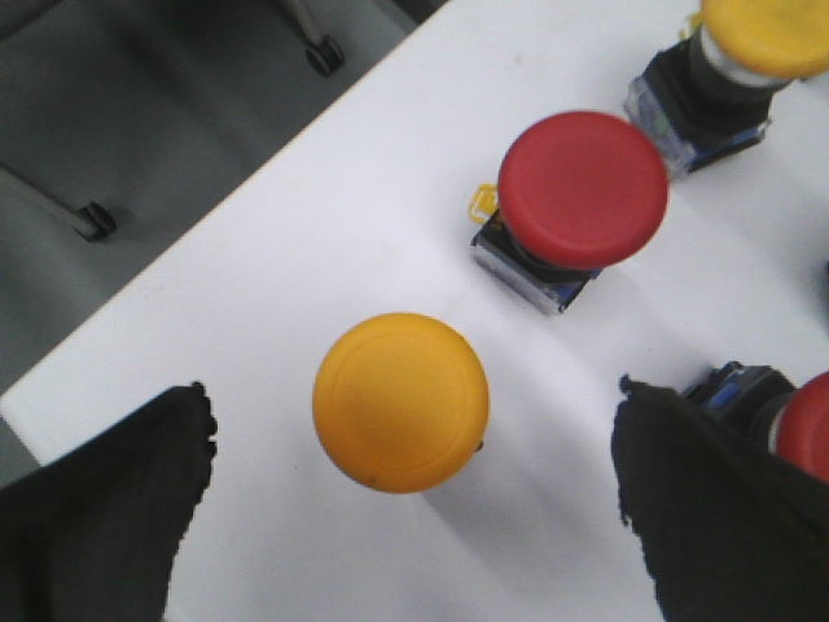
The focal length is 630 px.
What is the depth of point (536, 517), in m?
0.20
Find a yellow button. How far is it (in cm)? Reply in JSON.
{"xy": [402, 394], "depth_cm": 13.5}
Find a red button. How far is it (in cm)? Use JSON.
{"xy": [583, 178], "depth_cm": 14.4}
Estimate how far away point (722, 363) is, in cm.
20.7
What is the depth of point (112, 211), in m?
1.01
